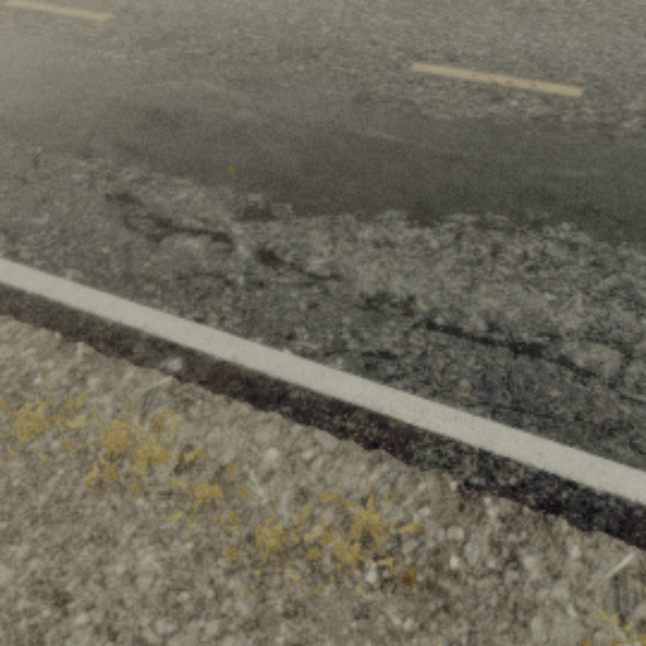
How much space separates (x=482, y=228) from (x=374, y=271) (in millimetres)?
829

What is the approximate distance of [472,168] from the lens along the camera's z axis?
5540mm

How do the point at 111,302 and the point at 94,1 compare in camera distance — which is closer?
the point at 111,302

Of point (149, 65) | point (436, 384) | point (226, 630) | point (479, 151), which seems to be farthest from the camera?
point (149, 65)

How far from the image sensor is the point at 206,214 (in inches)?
209

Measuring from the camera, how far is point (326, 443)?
4.12m

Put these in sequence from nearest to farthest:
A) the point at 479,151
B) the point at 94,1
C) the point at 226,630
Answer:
the point at 226,630
the point at 479,151
the point at 94,1

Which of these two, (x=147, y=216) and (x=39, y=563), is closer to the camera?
(x=39, y=563)

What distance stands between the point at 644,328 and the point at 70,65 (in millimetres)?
5582

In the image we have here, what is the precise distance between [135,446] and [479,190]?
2873 millimetres

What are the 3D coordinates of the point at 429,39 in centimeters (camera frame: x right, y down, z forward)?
(105, -281, 720)

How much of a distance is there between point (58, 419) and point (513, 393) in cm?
244

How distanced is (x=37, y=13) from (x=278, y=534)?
6.87m

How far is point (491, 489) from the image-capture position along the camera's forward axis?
3903 millimetres

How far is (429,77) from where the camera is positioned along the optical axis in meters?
6.59

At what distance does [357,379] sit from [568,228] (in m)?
1.85

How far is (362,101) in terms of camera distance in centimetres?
632

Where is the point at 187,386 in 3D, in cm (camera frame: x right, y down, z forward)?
(-77, 32, 443)

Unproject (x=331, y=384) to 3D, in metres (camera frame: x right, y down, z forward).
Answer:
(0.04, 0.29, 4.27)

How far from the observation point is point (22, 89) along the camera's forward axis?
6720 mm

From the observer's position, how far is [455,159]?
5635mm

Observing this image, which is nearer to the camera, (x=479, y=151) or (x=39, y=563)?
(x=39, y=563)

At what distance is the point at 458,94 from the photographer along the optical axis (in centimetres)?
635
